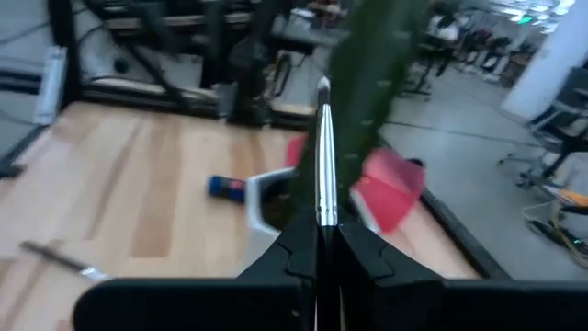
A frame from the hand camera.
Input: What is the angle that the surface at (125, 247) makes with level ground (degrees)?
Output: About 0 deg.
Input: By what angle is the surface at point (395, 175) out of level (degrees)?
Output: About 79 deg.
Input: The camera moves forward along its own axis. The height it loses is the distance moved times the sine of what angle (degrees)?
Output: About 32 deg.
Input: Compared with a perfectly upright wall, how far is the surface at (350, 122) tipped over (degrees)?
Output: About 7 deg.
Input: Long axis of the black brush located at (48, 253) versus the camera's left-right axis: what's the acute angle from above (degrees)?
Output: About 16 deg.
